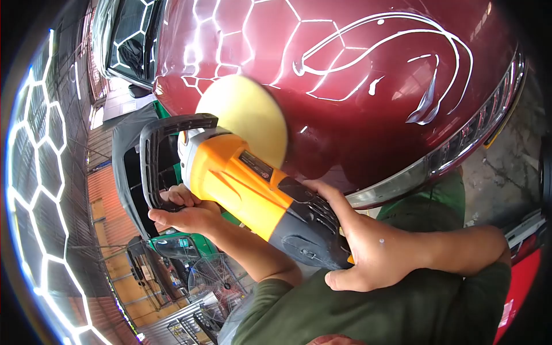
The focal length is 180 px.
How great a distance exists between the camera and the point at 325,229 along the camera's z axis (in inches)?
6.91

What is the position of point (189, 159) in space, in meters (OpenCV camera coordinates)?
(-0.117, -0.021, 0.203)

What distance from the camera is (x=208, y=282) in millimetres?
2589

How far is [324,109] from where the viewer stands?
0.346 metres

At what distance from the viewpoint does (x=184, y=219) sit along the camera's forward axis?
9.42 inches

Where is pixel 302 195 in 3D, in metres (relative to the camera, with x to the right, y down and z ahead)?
(0.021, 0.022, 0.190)

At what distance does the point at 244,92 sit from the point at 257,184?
0.182 m

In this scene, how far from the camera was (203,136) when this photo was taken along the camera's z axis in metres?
0.206

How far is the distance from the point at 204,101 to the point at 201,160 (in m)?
0.209

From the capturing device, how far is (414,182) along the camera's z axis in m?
0.379

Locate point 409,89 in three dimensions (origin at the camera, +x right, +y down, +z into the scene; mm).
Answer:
(265, -178, 265)

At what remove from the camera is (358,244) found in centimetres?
16.1

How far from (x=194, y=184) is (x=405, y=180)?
474 mm

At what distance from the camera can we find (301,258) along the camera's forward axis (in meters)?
0.182

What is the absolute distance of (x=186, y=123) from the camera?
7.39 inches

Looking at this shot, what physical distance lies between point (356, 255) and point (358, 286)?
0.113 feet

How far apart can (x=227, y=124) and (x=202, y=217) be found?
0.172m
